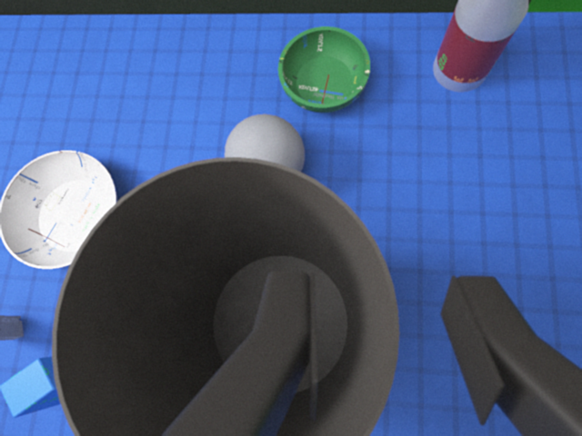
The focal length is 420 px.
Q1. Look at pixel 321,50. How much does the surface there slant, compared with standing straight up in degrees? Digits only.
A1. 44

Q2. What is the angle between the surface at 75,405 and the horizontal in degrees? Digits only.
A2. 89

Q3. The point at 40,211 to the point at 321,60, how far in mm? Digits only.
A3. 301

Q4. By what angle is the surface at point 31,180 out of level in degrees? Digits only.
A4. 57

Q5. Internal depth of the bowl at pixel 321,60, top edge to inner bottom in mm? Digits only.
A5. 24

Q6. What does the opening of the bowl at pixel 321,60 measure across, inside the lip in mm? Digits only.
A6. 75

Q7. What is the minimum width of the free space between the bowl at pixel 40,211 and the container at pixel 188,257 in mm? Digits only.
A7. 104

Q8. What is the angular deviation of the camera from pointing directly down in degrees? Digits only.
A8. 15

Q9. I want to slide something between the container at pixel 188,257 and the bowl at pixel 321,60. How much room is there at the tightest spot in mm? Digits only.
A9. 127

